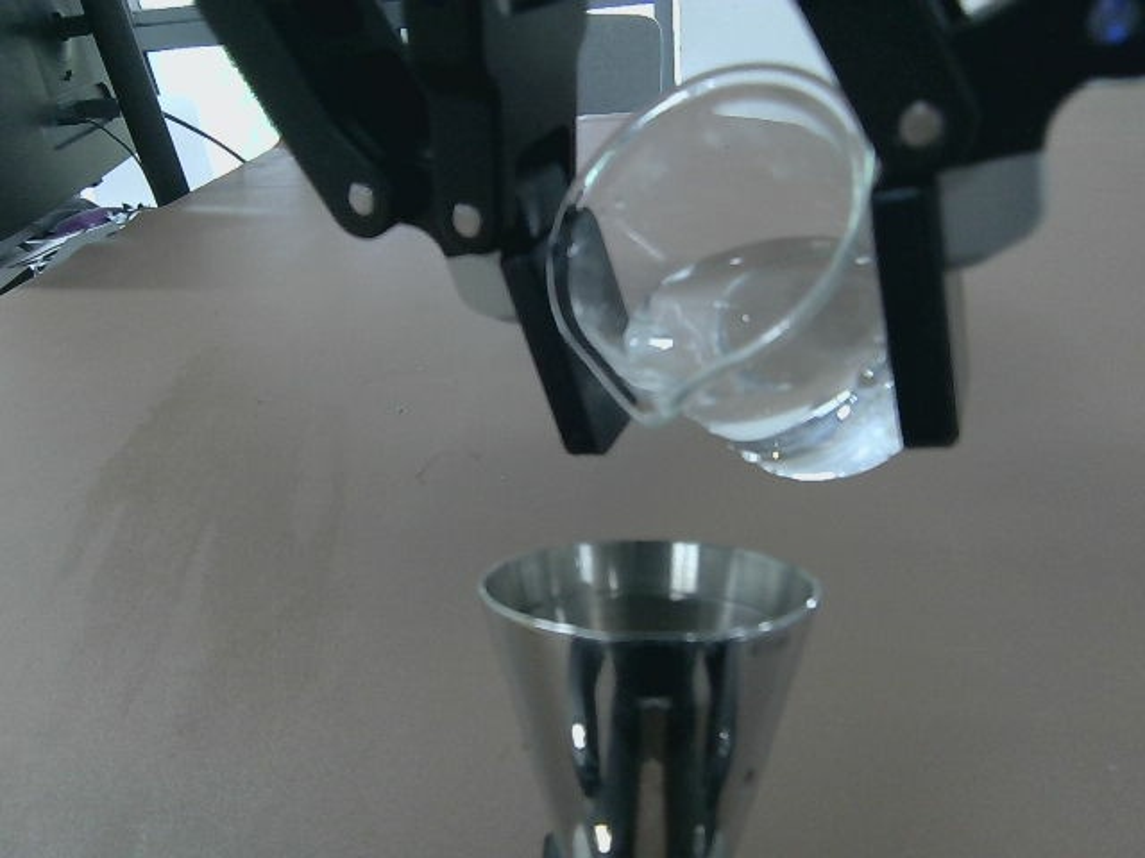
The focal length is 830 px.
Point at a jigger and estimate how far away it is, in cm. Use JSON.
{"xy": [650, 653], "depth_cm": 9.9}
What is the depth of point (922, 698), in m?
0.281
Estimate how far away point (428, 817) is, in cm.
26.1
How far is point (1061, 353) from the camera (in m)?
0.470
